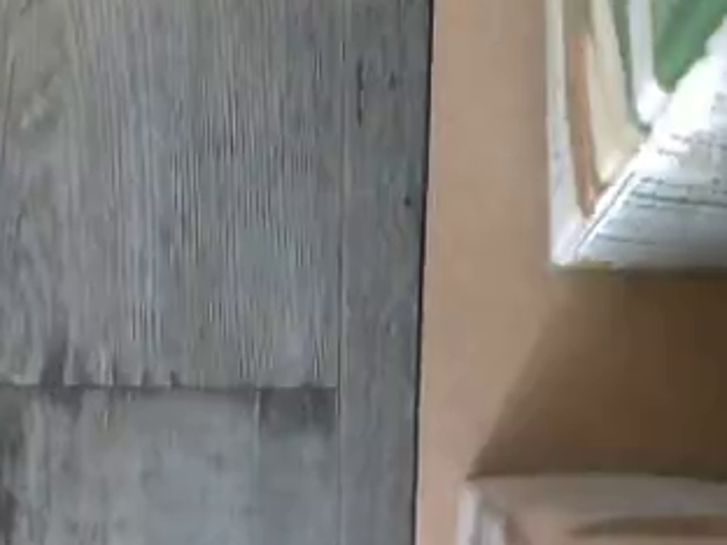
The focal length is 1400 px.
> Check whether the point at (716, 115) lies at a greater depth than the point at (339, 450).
No.
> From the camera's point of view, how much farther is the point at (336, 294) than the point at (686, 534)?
The point at (336, 294) is 10.2 in farther back.
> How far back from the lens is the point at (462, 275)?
Close to 12.7 in.
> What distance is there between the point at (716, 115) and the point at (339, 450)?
My estimate is 10.2 in.
